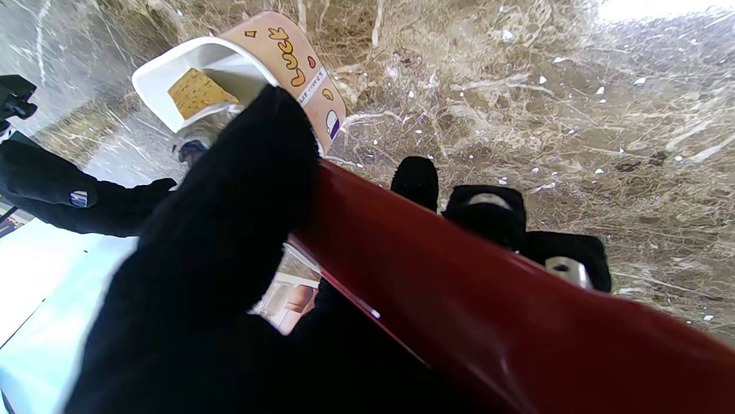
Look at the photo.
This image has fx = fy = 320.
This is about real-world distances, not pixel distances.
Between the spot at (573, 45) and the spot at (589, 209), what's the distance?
roughly 136 mm
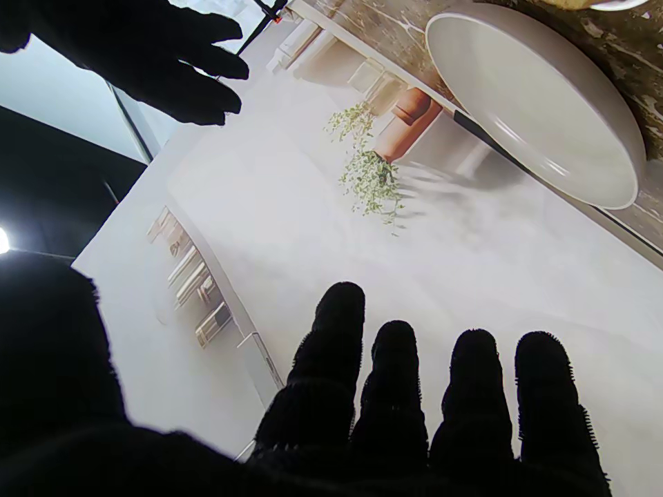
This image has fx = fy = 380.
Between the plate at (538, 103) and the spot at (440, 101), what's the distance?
roughly 362 mm
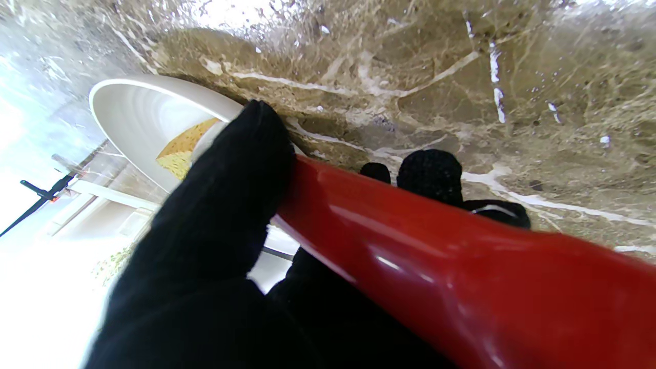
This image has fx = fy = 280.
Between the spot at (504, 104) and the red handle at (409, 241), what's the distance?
roughly 102 mm
